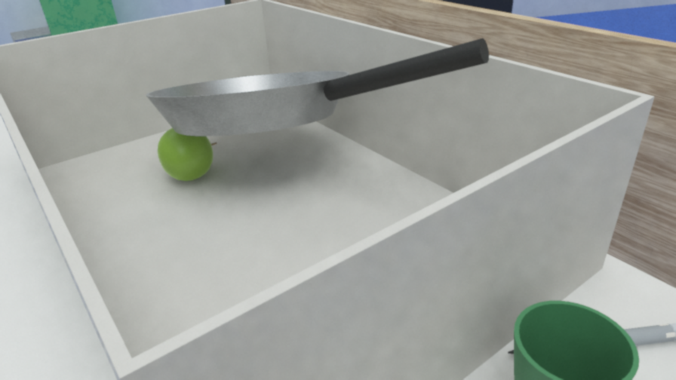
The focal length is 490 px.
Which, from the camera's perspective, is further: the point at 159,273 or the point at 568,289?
the point at 159,273

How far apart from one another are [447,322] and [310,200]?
294mm

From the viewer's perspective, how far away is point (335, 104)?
57.7 cm

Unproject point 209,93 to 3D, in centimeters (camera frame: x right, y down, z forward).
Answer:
(-17.6, -13.2, 67.7)

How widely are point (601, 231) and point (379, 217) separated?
8.58 inches

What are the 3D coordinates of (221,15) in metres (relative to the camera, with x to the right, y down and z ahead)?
(-0.178, -0.267, 0.756)

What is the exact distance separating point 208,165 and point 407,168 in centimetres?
25.3

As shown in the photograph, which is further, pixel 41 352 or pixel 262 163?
pixel 262 163

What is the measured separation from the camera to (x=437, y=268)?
0.282 meters

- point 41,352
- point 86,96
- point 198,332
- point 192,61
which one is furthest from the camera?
point 192,61

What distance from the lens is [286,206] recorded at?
1.882 feet

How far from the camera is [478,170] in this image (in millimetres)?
538

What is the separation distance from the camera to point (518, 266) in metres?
0.348

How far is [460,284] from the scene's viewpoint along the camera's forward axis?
0.306 m

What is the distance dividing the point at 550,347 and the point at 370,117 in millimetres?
396

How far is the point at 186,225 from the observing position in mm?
550

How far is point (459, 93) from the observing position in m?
0.522
